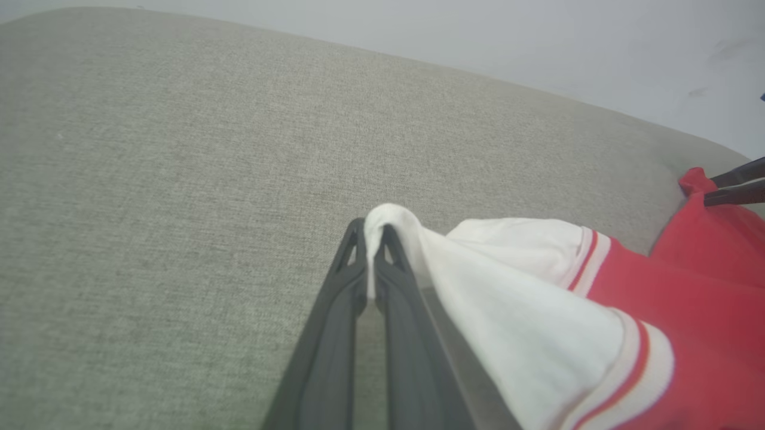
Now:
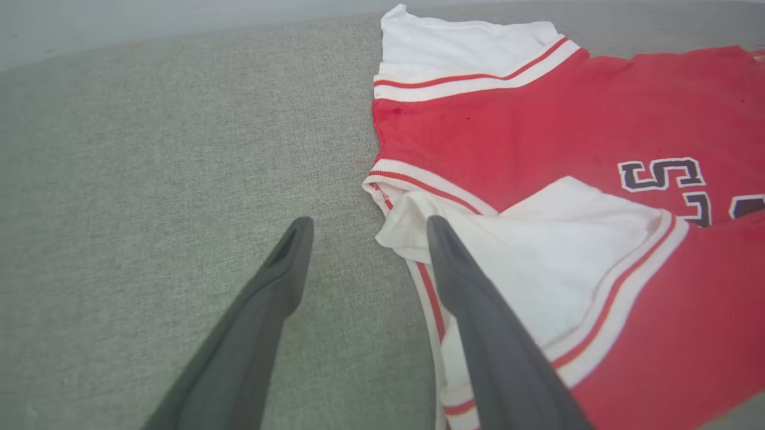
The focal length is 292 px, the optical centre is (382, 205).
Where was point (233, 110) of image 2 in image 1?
[285, 55]
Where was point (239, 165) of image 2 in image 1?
[276, 76]
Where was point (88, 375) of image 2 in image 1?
[112, 132]
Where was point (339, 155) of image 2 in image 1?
[347, 92]
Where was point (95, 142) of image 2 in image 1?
[184, 42]
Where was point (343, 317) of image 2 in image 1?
[310, 160]
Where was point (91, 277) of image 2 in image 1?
[146, 91]
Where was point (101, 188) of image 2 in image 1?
[178, 59]
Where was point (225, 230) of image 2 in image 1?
[250, 98]
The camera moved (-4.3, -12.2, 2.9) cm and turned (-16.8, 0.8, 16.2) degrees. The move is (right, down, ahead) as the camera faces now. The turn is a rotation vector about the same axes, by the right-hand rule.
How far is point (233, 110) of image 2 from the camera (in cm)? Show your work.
Match in image 1: (285, 55)
Lens distortion: small
With the camera's turn undone = (285, 55) rotated by (16.8, -0.8, -16.2) degrees = (199, -31)
Parallax in y = -31 - 110 = -141 px
Pixels from centre = -31 - 205 = -236 px
Depth = (focal length * move down - pixels from centre * move ahead) / parallax = (292 * (-12.2) - (-236) * 2.9) / (-141) = (-3562.4 - (-684.4)) / (-141) = -2878 / (-141) = 20.4 cm
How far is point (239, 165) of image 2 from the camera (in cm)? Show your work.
Match in image 1: (276, 76)
Lens distortion: small
With the camera's turn undone = (276, 76) rotated by (16.8, -0.8, -16.2) degrees = (200, 1)
Parallax in y = 1 - 165 = -164 px
Pixels from centre = 1 - 205 = -204 px
Depth = (focal length * move down - pixels from centre * move ahead) / parallax = (292 * (-12.2) - (-204) * 2.9) / (-164) = (-3562.4 - (-591.6)) / (-164) = -2970.8 / (-164) = 18.1 cm
